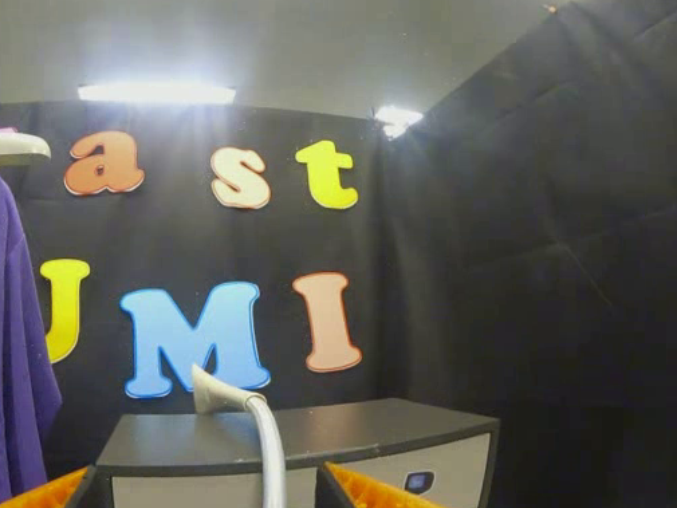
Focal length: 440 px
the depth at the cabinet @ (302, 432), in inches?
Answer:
The depth is 22.1 in.
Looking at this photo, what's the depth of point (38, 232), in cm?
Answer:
The camera is 93.3 cm from point (38, 232).
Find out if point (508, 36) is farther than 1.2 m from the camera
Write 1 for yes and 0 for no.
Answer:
1
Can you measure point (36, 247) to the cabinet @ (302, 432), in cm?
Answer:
Looks like 85.3 cm.
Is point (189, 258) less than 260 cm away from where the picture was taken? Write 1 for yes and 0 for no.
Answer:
1
